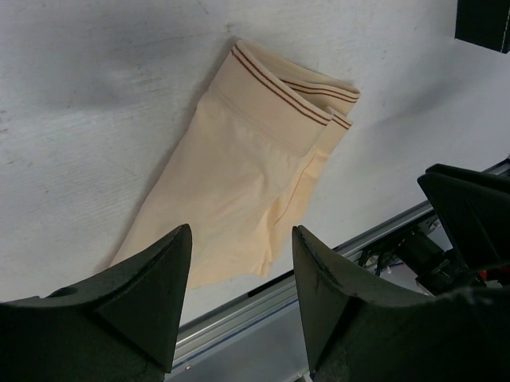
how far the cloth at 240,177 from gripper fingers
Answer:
approx 76 millimetres
